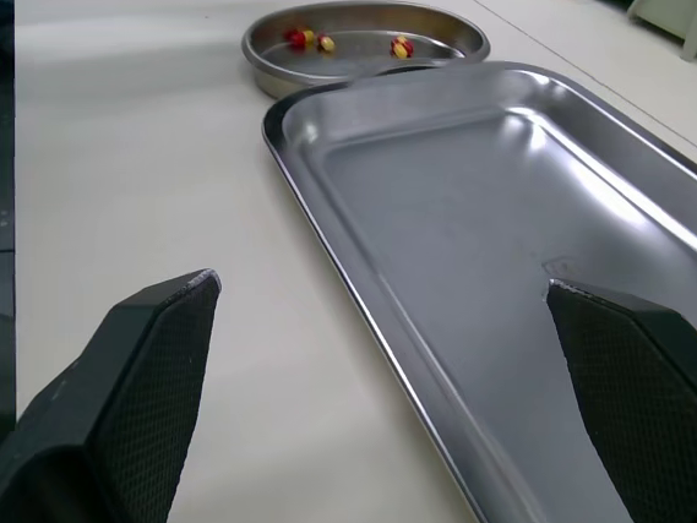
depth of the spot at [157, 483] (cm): 6.9
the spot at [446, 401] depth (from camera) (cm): 15.4
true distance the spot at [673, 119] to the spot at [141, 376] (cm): 39.3
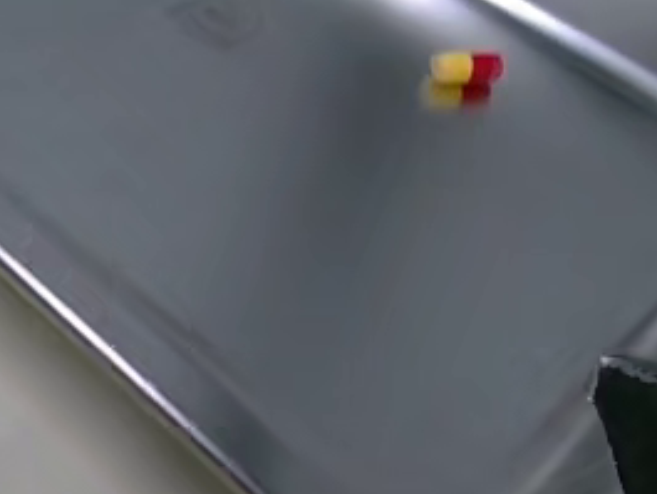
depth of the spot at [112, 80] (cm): 22.5
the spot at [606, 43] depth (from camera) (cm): 28.4
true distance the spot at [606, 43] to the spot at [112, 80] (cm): 14.0
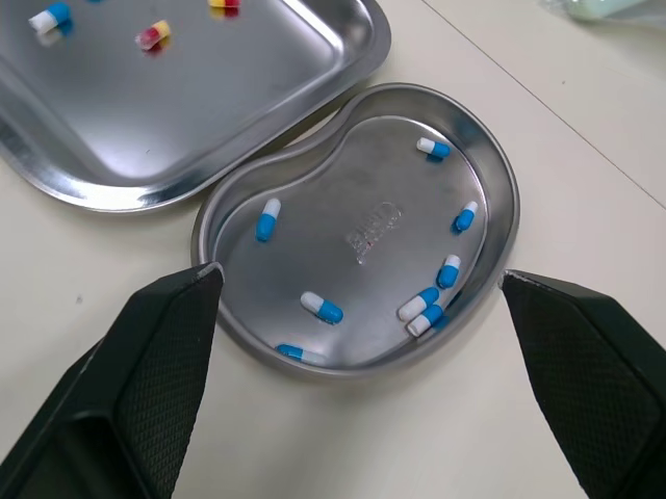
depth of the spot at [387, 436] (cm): 16.8
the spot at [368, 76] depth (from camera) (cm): 22.1
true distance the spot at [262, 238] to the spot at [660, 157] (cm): 30.5
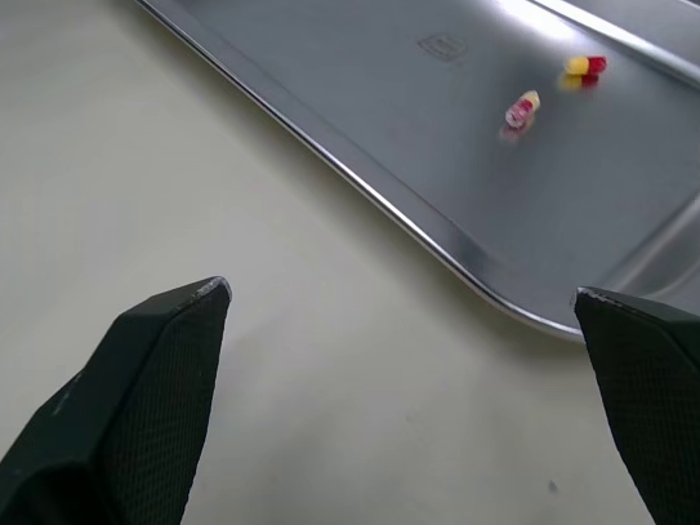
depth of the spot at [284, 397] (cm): 13.0
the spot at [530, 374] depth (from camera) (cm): 13.6
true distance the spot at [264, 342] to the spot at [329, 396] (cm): 2.4
